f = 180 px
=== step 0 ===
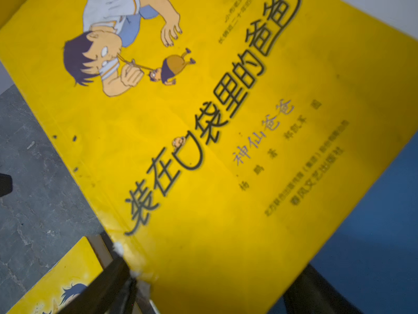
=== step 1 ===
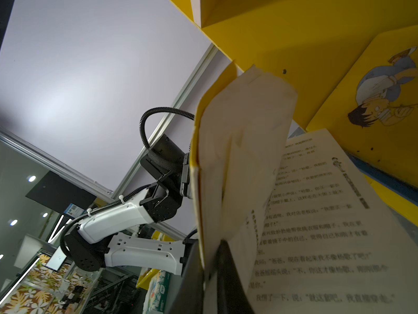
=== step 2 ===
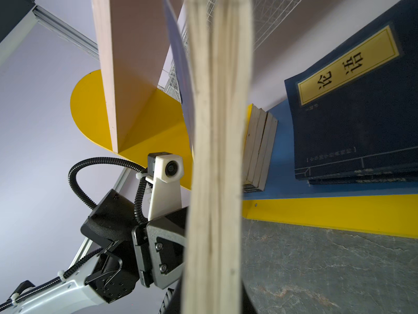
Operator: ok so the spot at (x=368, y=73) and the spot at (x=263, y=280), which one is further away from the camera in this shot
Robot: the spot at (x=263, y=280)
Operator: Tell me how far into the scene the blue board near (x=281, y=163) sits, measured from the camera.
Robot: 29.7 cm
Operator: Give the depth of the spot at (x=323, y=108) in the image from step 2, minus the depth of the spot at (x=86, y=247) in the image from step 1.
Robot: -22.6 cm
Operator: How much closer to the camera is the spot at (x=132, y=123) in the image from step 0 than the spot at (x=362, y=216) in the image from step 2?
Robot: 20.2 cm
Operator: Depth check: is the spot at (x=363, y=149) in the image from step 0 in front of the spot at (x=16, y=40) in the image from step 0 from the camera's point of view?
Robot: yes
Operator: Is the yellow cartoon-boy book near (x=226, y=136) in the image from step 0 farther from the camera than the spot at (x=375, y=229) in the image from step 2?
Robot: no
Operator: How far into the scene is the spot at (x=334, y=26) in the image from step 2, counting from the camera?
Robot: 35.1 cm
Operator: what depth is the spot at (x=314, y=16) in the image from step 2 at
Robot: 35.1 cm
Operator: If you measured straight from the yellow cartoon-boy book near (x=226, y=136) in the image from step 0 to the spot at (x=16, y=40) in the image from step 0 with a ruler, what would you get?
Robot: 14.7 cm
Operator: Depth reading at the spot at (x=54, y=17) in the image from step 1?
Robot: 52.7 cm
